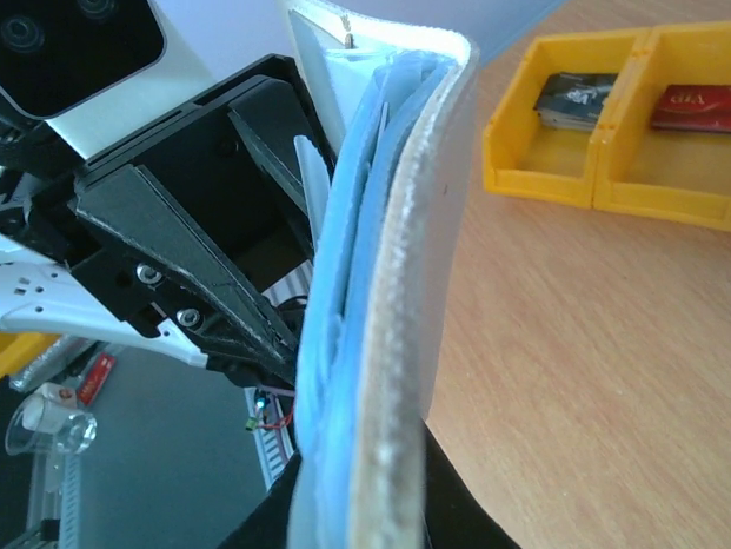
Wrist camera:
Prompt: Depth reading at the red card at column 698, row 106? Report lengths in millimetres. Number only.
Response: 446

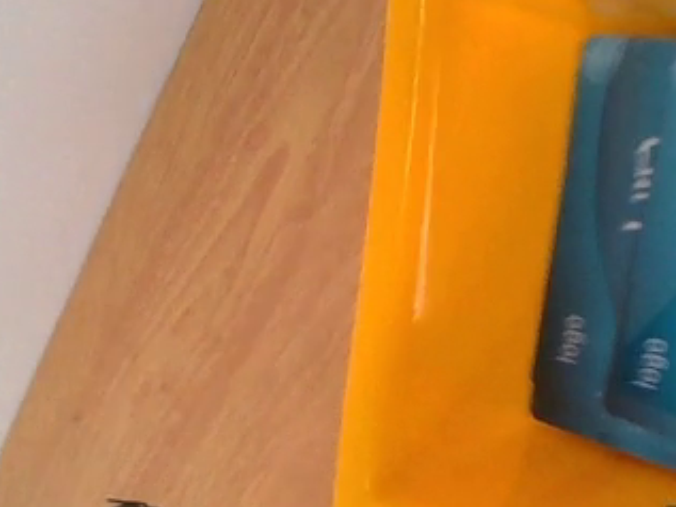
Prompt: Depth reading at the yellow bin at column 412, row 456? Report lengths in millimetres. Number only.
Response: 171

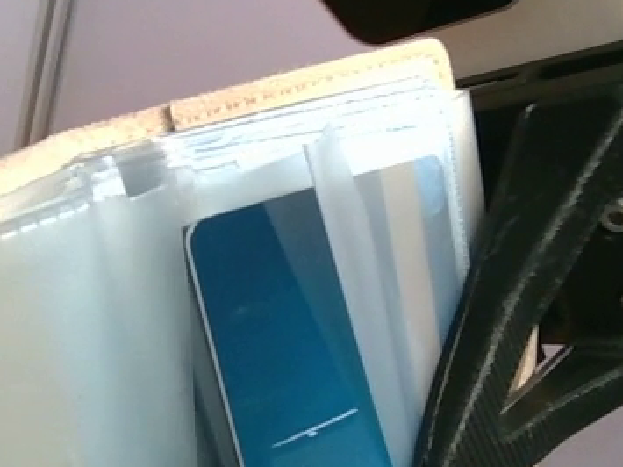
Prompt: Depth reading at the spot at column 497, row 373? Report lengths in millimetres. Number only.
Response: 113

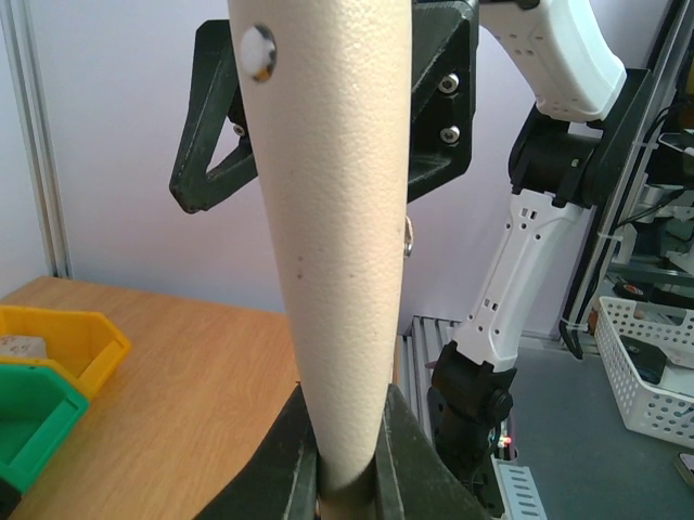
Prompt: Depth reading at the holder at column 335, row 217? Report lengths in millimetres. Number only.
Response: 54

